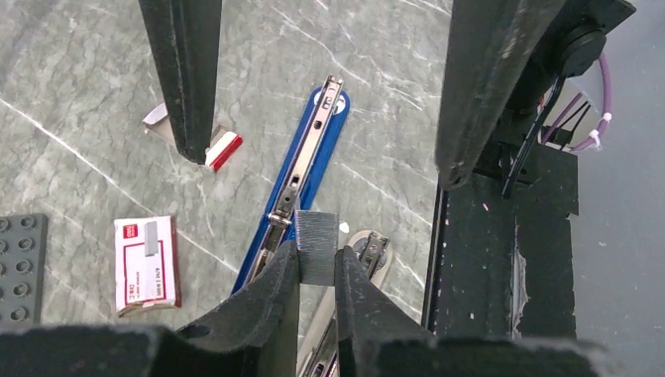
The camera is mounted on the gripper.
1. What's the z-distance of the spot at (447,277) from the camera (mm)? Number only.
337
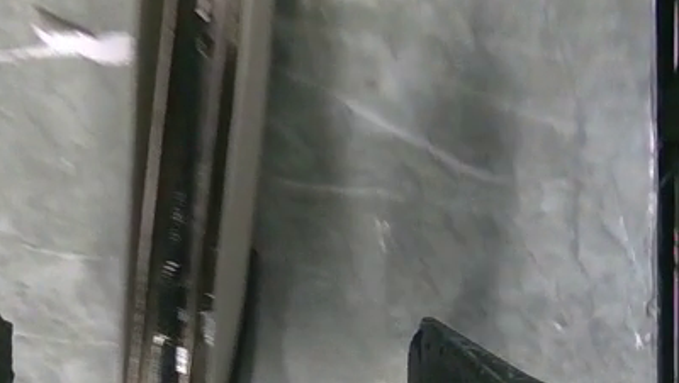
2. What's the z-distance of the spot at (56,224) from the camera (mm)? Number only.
179
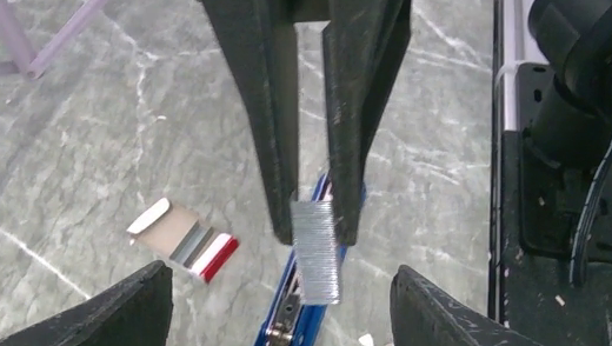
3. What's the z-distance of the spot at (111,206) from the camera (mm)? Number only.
388
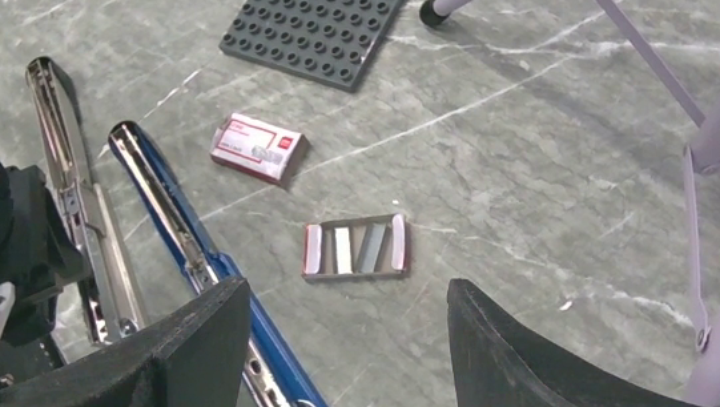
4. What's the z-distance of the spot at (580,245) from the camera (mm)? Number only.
358
